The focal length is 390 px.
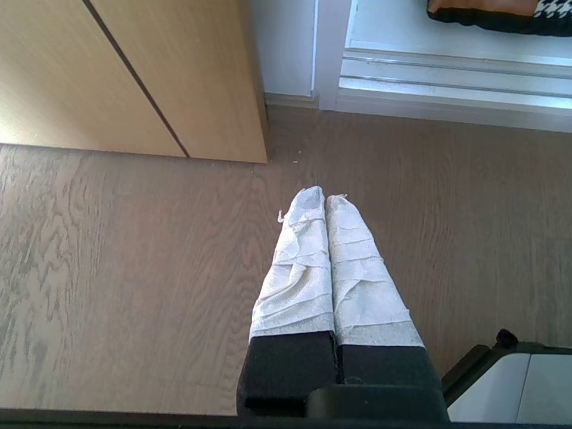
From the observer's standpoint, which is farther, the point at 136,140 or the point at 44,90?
the point at 136,140

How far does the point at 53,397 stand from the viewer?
68.6 cm

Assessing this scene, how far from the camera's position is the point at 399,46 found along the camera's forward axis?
0.798 m

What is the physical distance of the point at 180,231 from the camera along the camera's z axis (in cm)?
76.9

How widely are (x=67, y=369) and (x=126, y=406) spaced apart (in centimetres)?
13.4

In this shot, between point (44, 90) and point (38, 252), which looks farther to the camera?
point (38, 252)

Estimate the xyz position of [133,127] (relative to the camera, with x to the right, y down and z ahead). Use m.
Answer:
(-0.268, -0.152, 0.680)

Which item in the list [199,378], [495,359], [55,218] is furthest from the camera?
[55,218]

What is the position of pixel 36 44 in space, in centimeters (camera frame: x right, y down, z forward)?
(-31.2, -21.2, 48.4)

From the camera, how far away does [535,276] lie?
0.737 m

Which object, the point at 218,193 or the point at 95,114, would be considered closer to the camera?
the point at 95,114

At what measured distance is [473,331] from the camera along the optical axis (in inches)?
27.93

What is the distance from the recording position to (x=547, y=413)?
1.418 ft

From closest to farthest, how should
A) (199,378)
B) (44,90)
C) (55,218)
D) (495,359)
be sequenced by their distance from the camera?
(495,359) → (44,90) → (199,378) → (55,218)

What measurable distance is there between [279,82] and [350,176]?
0.234m

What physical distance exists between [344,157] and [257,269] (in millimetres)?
294

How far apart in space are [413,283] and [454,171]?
9.93 inches

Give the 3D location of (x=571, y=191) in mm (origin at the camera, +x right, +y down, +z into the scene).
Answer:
(578, -46, 785)

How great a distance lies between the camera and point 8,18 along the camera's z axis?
17.50 inches

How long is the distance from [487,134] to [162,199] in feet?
2.272

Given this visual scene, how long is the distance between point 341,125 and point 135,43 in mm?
474

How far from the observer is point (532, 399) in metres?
0.434

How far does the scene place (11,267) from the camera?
752 mm
